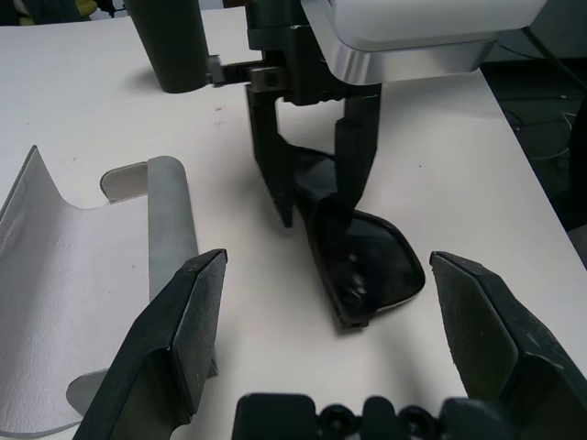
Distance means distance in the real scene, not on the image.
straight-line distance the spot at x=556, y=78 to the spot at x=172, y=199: 83.7 inches
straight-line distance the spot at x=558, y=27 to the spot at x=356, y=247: 81.2 inches
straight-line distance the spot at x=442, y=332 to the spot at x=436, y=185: 4.0 inches
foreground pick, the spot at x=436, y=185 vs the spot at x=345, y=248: the spot at x=345, y=248
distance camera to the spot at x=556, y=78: 67.7 inches
